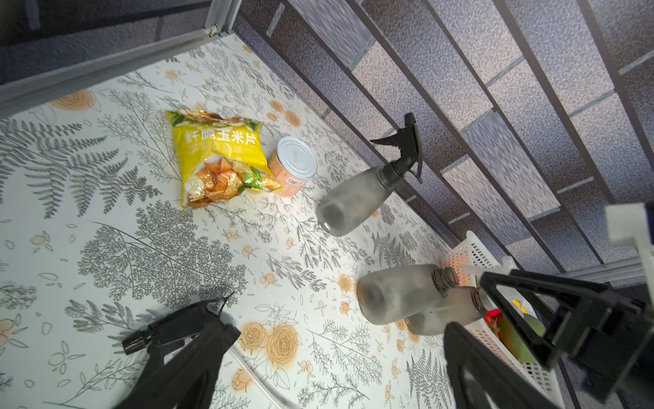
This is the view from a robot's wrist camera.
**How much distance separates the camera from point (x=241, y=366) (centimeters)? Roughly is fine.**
Approximately 25 cm.

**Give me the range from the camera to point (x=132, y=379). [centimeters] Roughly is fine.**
Approximately 20 cm.

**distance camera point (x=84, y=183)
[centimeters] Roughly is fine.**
Approximately 23 cm.

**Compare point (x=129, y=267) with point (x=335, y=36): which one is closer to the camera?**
Point (x=129, y=267).

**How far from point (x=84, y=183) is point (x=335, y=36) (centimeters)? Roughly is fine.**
Approximately 49 cm.

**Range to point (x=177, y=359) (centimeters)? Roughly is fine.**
Approximately 7 cm.

